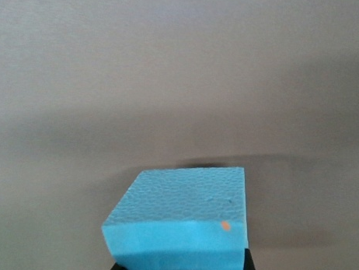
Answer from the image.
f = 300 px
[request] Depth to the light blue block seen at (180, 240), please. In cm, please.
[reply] It's 11.8 centimetres away.
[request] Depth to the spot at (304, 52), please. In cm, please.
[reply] It's 17.1 centimetres away.
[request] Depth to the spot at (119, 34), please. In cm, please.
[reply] It's 18.3 centimetres away.
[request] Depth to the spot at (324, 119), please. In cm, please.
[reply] It's 18.1 centimetres away.
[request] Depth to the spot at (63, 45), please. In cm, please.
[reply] It's 19.0 centimetres away.
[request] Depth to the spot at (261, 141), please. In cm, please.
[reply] It's 19.2 centimetres away.
